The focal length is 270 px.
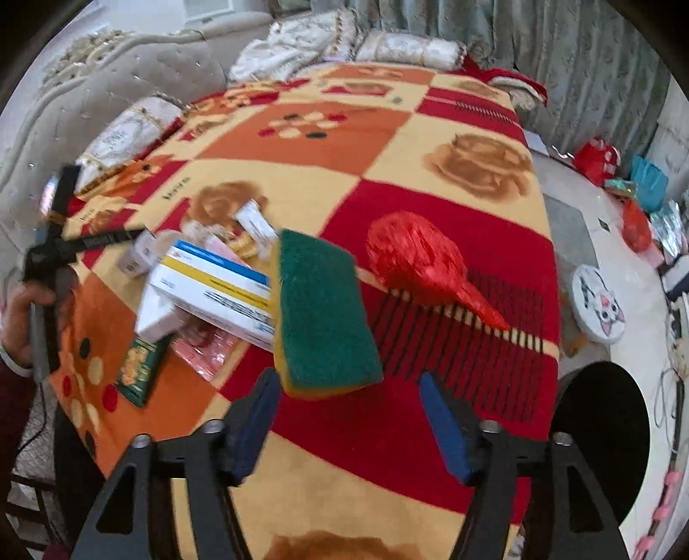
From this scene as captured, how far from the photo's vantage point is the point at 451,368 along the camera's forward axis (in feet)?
0.569

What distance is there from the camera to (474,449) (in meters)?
0.063

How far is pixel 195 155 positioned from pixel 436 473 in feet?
1.884

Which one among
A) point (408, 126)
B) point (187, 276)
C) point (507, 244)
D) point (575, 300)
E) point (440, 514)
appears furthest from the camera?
point (575, 300)

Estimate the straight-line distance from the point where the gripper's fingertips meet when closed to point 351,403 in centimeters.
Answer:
4.8

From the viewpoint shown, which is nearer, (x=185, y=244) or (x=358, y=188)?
(x=185, y=244)

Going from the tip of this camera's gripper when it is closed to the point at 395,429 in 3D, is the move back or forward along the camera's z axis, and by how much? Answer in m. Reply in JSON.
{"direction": "forward", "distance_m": 0.028}

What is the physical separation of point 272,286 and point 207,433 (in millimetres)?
88

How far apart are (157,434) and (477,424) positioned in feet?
0.732

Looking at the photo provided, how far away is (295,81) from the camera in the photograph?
585 millimetres

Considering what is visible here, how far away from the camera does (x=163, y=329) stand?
17.4 centimetres

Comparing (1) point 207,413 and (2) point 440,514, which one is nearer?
(2) point 440,514

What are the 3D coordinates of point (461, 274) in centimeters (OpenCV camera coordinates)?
(7.8, -2.2, 16.8)

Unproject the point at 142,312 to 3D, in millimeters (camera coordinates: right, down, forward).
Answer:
(-171, 5, 175)

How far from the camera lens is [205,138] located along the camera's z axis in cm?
42.3

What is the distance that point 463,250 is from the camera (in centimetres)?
22.2

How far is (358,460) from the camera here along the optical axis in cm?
14.9

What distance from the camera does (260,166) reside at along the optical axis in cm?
31.9

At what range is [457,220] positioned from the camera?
24.1 centimetres

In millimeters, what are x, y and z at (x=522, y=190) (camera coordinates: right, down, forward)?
(229, -151, 266)

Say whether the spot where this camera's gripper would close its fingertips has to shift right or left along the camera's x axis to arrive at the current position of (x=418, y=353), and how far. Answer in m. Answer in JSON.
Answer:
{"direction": "right", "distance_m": 0.050}

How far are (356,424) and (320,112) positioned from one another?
20.19 inches

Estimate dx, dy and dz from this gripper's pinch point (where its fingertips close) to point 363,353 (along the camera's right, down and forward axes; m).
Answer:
(0.008, -0.010, 0.020)

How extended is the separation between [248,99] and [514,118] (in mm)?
948

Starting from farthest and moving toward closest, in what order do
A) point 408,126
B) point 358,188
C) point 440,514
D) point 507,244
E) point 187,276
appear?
point 408,126, point 358,188, point 507,244, point 187,276, point 440,514

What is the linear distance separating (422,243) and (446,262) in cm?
2.0

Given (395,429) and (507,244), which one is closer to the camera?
(395,429)
